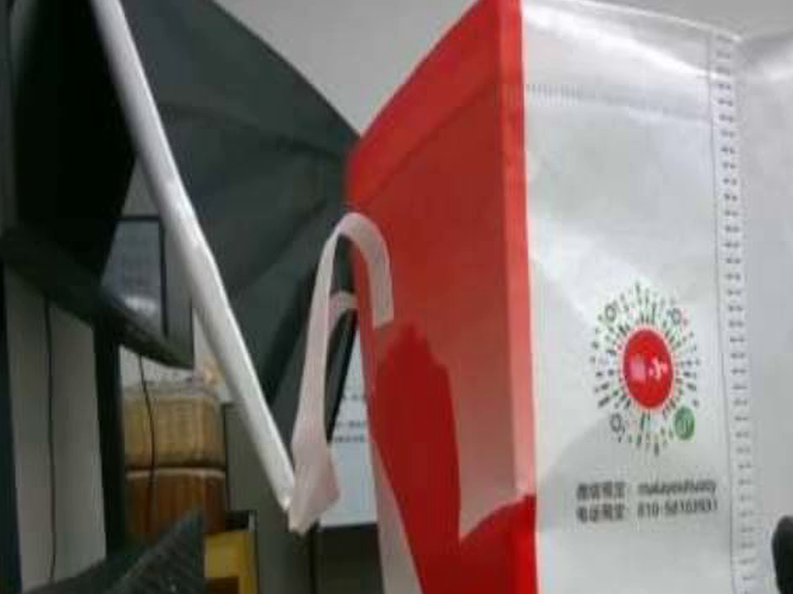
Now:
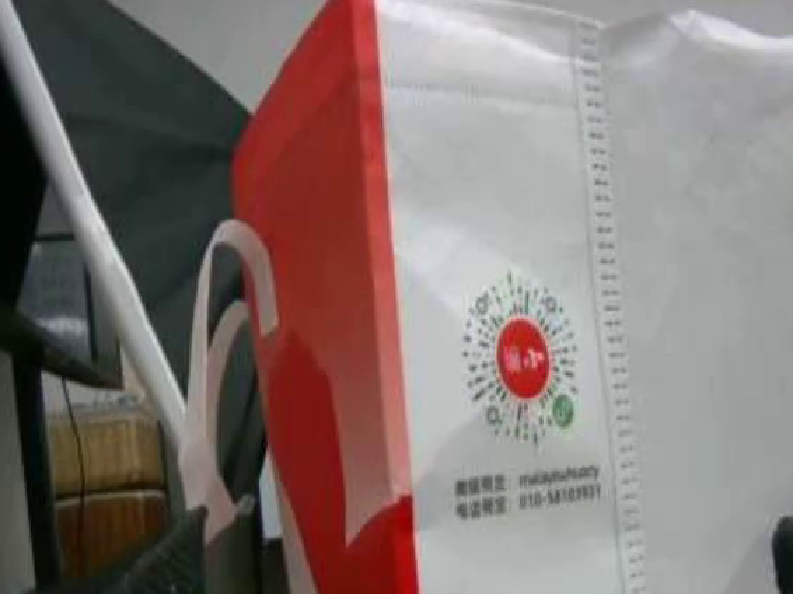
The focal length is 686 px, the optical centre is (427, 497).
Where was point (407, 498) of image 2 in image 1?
[530, 497]
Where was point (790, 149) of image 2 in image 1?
out of view
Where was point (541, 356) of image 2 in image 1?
[665, 367]
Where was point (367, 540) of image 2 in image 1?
[485, 535]
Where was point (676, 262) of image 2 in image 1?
out of view
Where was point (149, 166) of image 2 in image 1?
[235, 154]
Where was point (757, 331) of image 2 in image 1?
out of view
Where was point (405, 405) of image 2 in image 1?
[533, 406]
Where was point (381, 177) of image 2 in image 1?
[521, 180]
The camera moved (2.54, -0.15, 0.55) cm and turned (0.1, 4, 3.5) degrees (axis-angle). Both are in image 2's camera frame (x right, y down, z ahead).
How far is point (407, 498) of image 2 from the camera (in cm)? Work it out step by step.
Match in image 1: (530, 497)
Lens distortion: small
Corrected for the turn = (530, 497) rotated by (-0.1, -4, -3.5) degrees = (481, 493)
Parallax in x = 481 - 407 = 74 px
Pixels from centre = 481 - 427 = 54 px
Depth = (focal length * move right - pixels from centre * move ahead) / parallax = (686 * 2.54 - 54 * 0.55) / 74 = (1742.44 - 29.7) / 74 = 1712.74 / 74 = 23.1 cm
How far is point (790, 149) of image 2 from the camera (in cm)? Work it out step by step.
Match in image 1: out of view, so can't triangulate
Estimated depth ~ 27.6 cm
